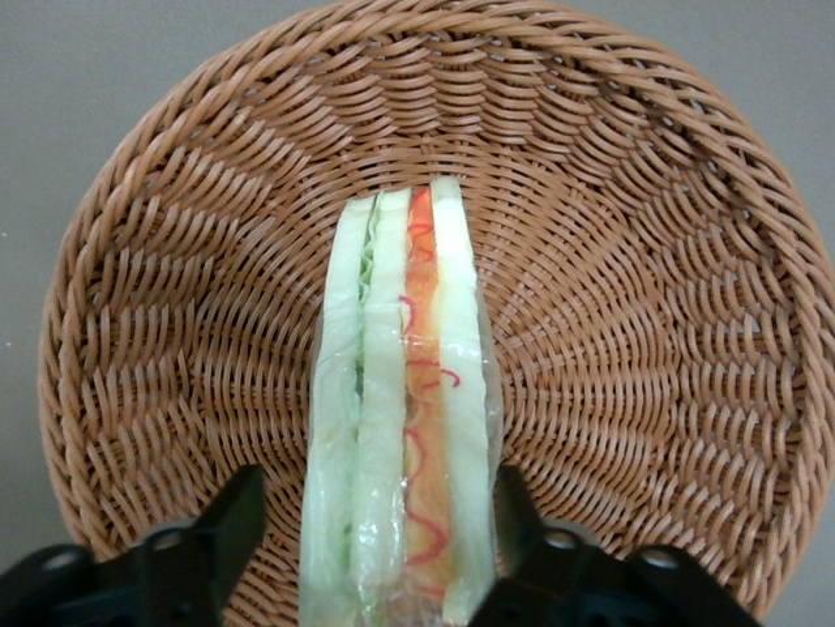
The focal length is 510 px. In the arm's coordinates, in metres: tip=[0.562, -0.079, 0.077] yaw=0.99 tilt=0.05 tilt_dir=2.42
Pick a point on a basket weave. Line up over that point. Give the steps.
Basket weave: at (651, 299)
Going straight down, the gripper lands at: (383, 482)
Error right in the image: about 0.114 m
Error up in the image: about 0.053 m
Image right, in the arm's axes = (cos(yaw), sin(yaw)) = (cos(0.99), sin(0.99)) = (0.549, 0.836)
Image up, in the arm's axes = (-sin(yaw), cos(yaw)) = (-0.836, 0.549)
Move = error right * image right + error up * image up = 0.114 * (0.549, 0.836) + 0.053 * (-0.836, 0.549) = (0.018, 0.124) m
Goal = tip + move = (0.562, -0.079) + (0.018, 0.124) = (0.580, 0.045) m
Length of the move = sqrt(0.018^2 + 0.124^2) = 0.125 m
Already lined up (within 0.02 m)? 0.125 >= 0.02, so no
